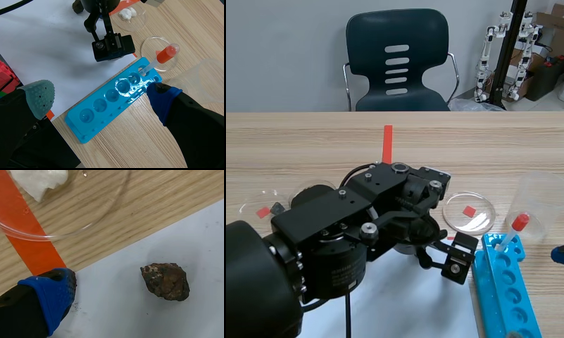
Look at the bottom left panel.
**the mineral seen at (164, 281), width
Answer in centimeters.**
2.1 centimeters.

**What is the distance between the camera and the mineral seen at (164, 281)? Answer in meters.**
0.103 meters.

